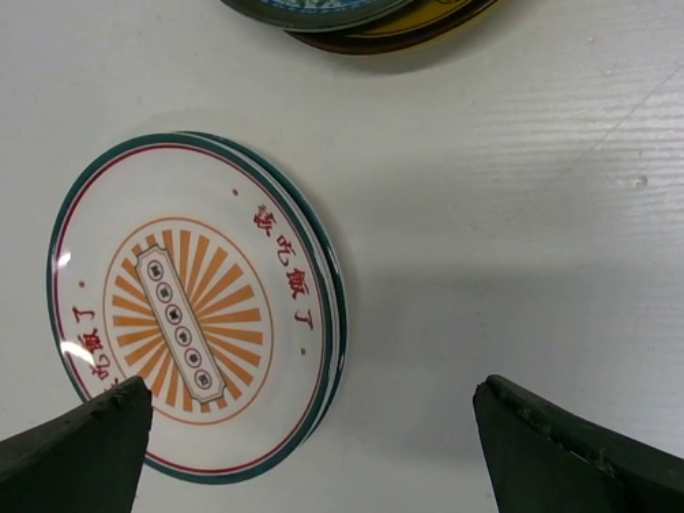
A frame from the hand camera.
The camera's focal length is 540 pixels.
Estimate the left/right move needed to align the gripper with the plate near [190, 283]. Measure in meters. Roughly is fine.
left 0.06
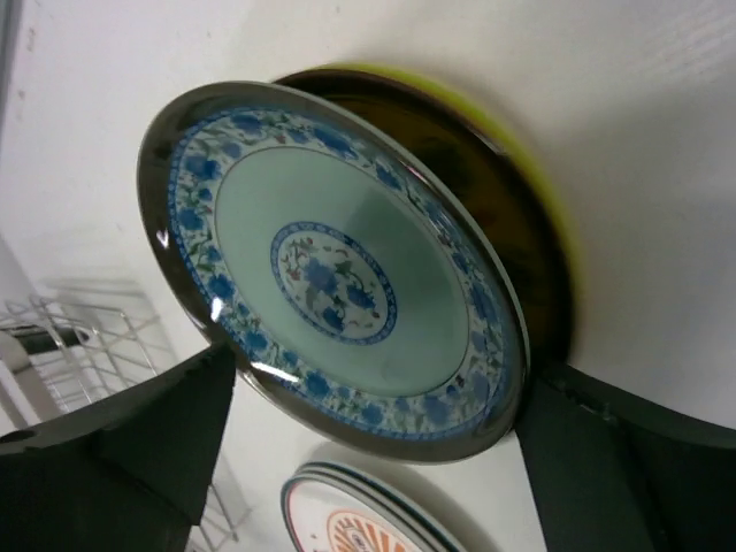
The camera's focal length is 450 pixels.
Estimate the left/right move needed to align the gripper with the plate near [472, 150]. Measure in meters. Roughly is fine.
right 0.03
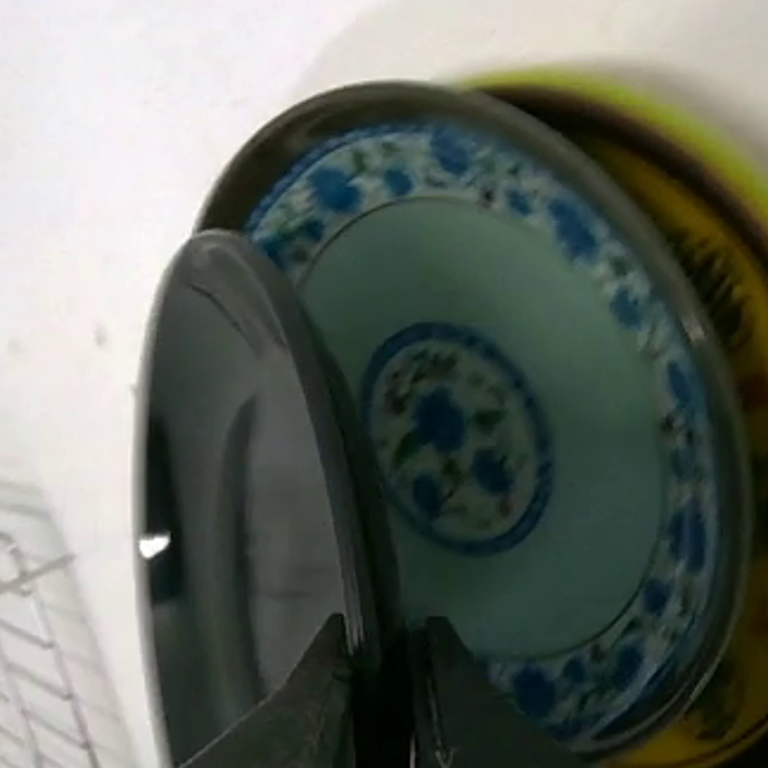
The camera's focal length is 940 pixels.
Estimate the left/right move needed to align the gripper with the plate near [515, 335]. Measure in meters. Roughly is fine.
right 0.03
